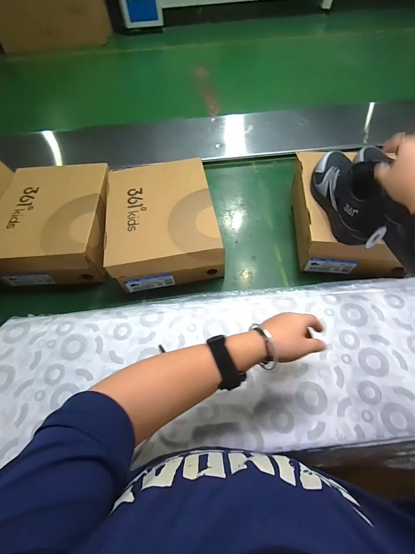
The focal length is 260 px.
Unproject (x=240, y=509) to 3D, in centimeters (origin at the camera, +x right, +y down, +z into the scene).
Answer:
(2.2, 15.5, 17.4)

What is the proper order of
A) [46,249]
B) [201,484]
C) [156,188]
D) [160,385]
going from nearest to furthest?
[201,484] → [160,385] → [46,249] → [156,188]

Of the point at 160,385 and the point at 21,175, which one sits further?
the point at 21,175

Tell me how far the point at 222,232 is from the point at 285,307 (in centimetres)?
27.3

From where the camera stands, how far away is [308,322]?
0.360 metres

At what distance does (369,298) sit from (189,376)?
16.07 inches

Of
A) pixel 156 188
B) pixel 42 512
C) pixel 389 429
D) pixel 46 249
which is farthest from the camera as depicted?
pixel 156 188

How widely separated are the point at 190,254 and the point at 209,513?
39.9cm

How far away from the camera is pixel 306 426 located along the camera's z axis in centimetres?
39.6

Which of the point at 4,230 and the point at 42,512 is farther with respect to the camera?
the point at 4,230

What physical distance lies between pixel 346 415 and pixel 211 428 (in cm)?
21.0

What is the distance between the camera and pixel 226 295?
54.4cm

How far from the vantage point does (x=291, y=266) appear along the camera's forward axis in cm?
62.9

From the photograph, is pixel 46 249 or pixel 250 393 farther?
pixel 46 249

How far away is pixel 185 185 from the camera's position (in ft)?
1.980

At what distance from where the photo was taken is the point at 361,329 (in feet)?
1.549

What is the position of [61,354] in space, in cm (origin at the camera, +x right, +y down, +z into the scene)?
(-26.0, 13.8, 46.4)

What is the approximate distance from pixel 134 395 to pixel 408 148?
0.445 m

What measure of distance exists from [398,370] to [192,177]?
556 millimetres

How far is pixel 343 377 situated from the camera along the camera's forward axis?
16.99 inches

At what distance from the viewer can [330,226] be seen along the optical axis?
52.9cm

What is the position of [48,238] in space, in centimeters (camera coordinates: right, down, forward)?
(-32.8, -8.0, 53.6)

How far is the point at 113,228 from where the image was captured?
54.7 cm
